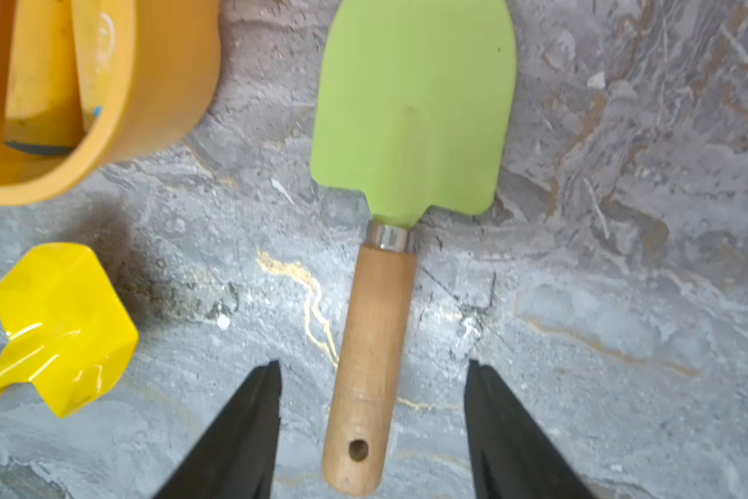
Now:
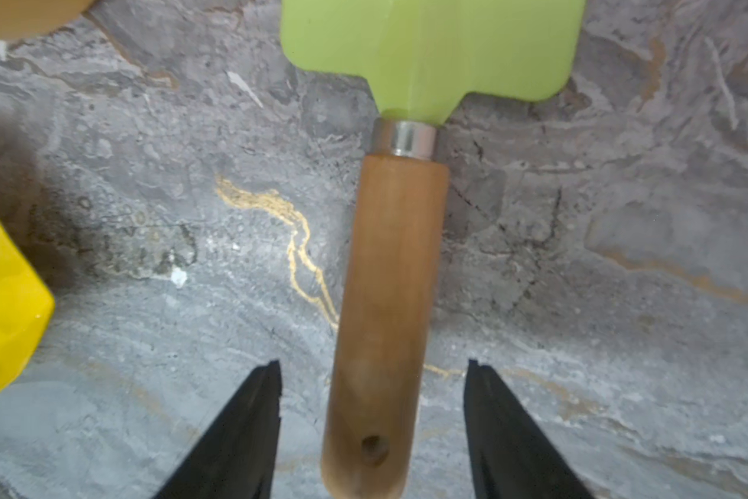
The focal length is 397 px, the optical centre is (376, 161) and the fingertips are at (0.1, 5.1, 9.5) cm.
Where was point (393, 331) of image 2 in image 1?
[375, 366]
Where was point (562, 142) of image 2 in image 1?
[495, 241]
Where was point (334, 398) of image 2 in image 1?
[334, 414]
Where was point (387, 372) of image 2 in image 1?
[370, 395]
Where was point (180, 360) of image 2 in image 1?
[217, 387]
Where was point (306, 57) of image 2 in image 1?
[324, 177]
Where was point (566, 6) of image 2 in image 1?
[491, 153]
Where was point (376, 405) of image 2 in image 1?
[361, 418]
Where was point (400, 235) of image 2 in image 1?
[382, 297]
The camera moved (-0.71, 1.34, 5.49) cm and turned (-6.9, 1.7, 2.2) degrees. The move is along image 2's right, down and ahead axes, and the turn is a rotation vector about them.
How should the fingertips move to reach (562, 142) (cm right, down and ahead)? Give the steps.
In image 1: (495, 241)
Lens distortion: small
With the camera's turn undone = (495, 241) rotated by (6.9, -1.7, -2.2) degrees = (482, 187)
Parallax in x = 482 − 562 = -80 px
Pixels from centre = 482 − 376 = 106 px
Depth = (focal length × move right − pixels from centre × move ahead) / parallax = (397 × (-0.71) − 106 × 5.49) / (-80) = (-281.87 − 581.94) / (-80) = -863.81 / (-80) = 10.8 cm
Right of the camera = (x − centre x) × depth / focal length = (562 − 376) × 10.8 / 397 = 5.1 cm
Down from the camera = (y − centre y) × depth / focal length = (142 − 161) × 10.8 / 397 = -0.5 cm
From the fingertips = (right, down, depth) − fingertips = (5.1, -0.5, 10.8) − (0.1, 5.1, 9.5) = (5.0, -5.6, 1.3) cm
Between the fingers? no
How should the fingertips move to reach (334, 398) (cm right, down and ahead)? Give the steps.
In image 1: (334, 414)
Lens distortion: small, but non-square pixels can throw off triangulation
Depth by eye ≈ 10.1 cm
Right of the camera ≈ -1.1 cm
Down from the camera ≈ 5.6 cm
From the fingertips = (right, down, depth) − fingertips = (-1.1, 5.6, 10.1) − (0.1, 5.1, 9.5) = (-1.2, 0.5, 0.6) cm
Between the fingers? yes
